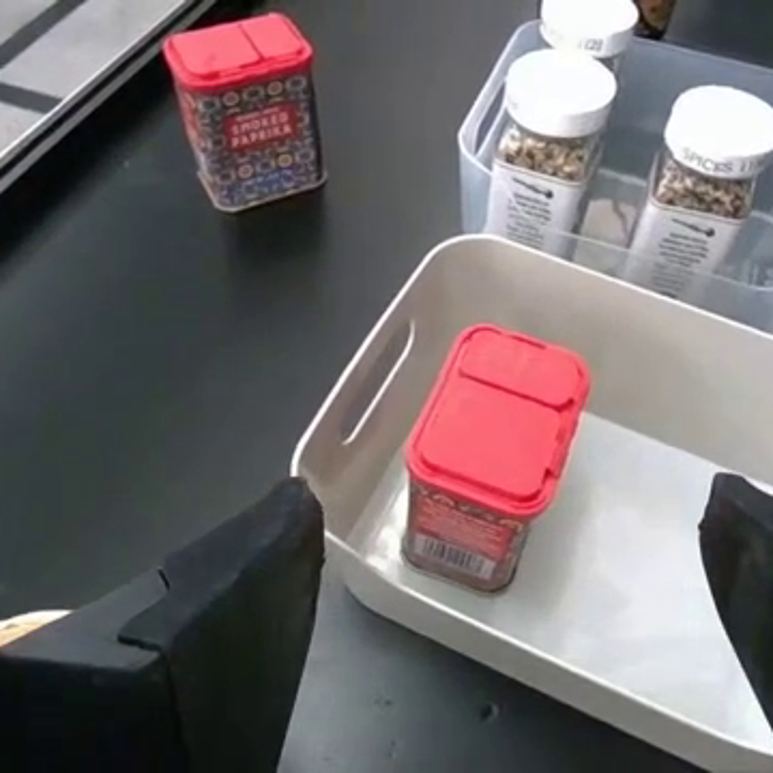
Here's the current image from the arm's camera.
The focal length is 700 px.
Q1. gap between jaw tips and the red box at pixel x=492, y=449?
A1. 107 millimeters

